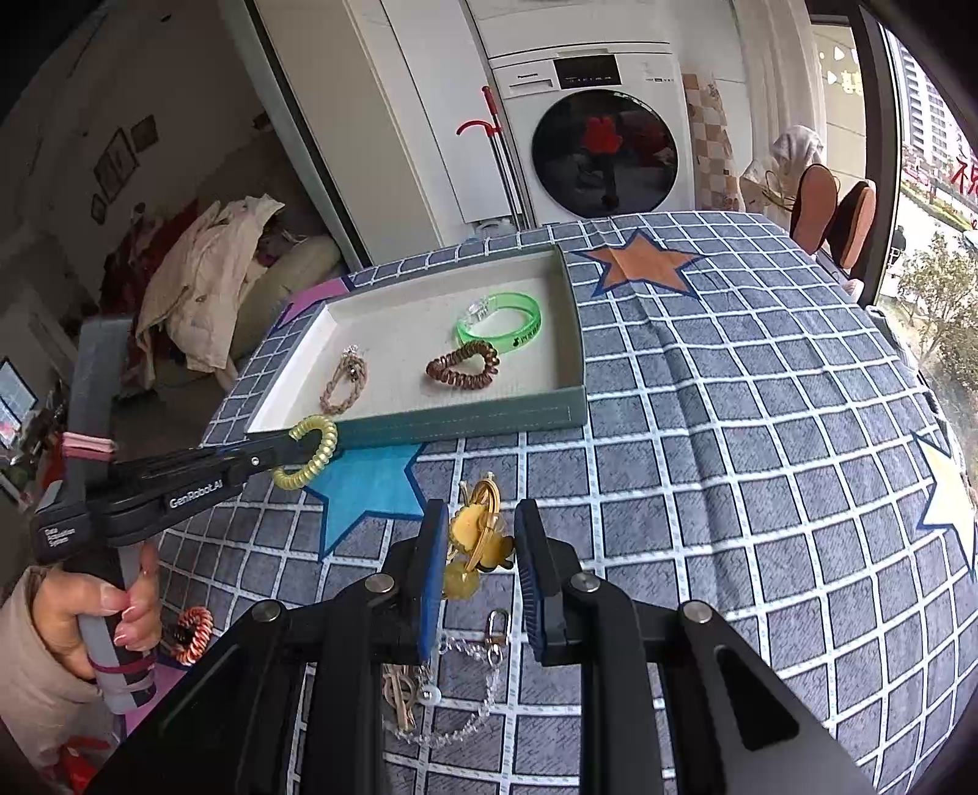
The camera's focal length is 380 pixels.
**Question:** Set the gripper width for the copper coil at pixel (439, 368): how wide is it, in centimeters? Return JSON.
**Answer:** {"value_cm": 4.7}

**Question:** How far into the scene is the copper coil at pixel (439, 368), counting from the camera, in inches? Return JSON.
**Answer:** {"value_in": 11.6}

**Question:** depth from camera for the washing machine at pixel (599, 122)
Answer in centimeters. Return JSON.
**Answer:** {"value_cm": 87.0}

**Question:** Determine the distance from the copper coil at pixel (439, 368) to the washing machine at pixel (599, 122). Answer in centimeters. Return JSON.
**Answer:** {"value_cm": 113.8}

